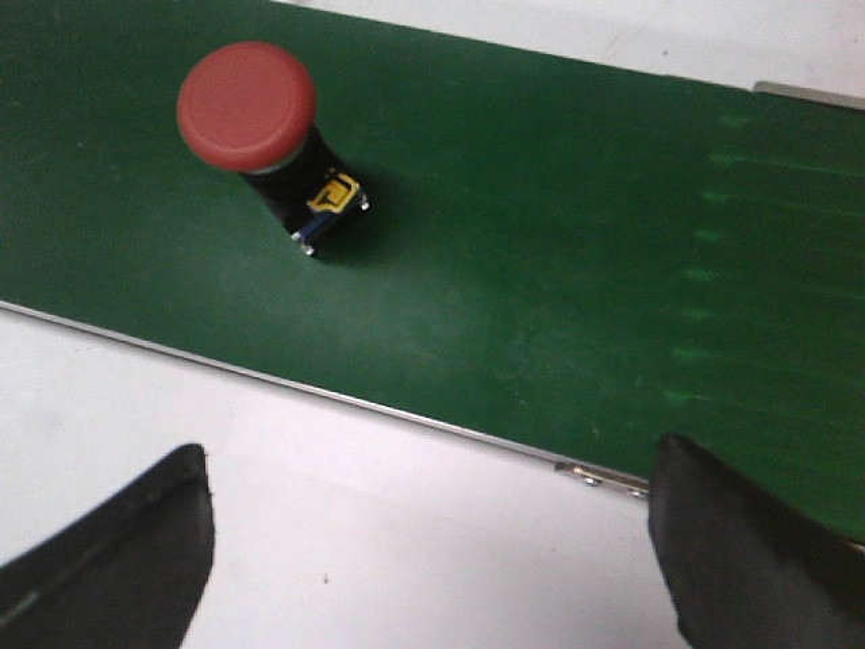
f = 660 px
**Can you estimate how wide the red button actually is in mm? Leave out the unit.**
35

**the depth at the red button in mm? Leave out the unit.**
171

